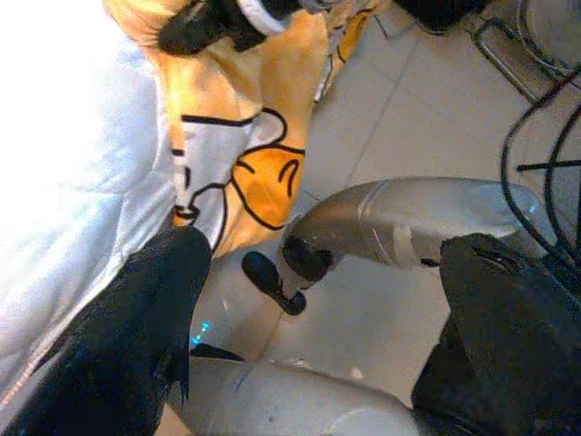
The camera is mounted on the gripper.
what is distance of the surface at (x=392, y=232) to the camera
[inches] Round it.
14 inches
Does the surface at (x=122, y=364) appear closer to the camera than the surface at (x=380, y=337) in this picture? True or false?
True
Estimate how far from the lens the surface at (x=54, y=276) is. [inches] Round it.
10 inches
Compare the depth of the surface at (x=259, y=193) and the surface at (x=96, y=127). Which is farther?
The surface at (x=259, y=193)
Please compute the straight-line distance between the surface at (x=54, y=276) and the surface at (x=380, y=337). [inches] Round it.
33 inches
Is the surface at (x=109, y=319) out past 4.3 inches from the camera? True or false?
False
